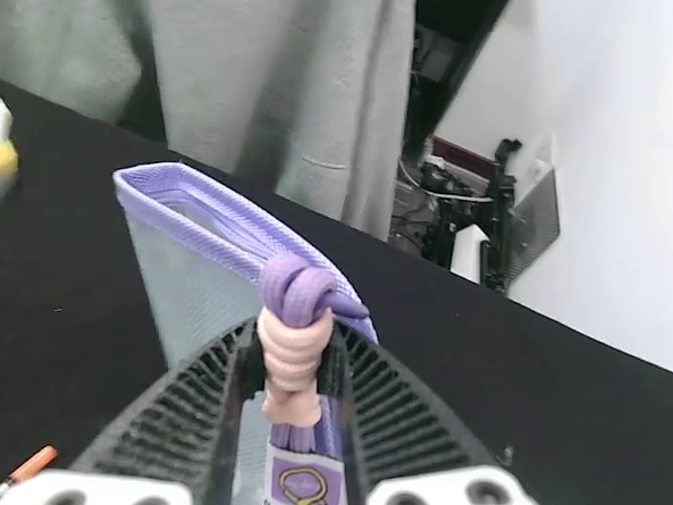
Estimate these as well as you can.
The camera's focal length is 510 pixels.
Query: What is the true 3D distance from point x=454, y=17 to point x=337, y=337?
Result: 1.727 metres.
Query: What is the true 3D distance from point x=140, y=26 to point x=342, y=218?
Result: 0.393 metres.
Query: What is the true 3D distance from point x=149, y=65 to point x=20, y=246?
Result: 0.346 metres.
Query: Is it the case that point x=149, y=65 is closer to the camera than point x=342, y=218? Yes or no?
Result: Yes.
